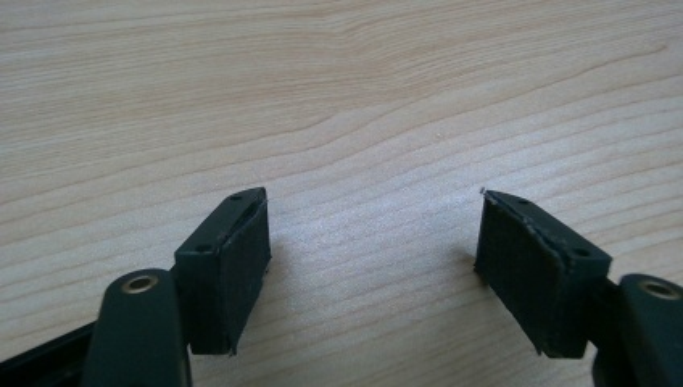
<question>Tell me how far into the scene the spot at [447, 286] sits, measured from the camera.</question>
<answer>10.3 cm</answer>
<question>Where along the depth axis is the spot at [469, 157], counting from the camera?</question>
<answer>12.6 cm</answer>
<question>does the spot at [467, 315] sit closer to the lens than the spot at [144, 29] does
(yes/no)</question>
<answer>Yes</answer>
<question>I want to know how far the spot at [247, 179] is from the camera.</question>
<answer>12.1 cm</answer>
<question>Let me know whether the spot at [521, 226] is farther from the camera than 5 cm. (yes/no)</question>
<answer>Yes</answer>
